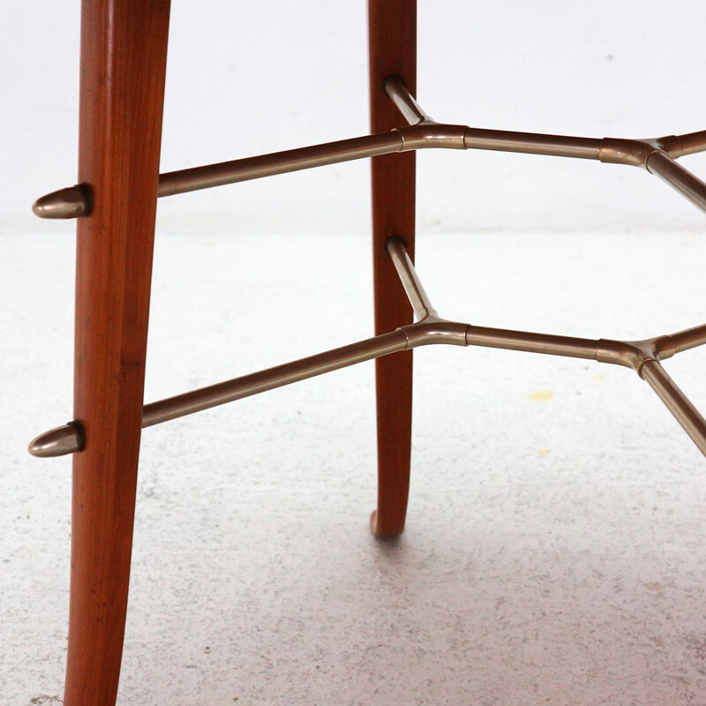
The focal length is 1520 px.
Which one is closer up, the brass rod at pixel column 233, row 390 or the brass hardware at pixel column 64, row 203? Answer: the brass hardware
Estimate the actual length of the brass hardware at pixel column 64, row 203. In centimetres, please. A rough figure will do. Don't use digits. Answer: three centimetres
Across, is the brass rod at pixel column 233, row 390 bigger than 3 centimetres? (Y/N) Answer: N
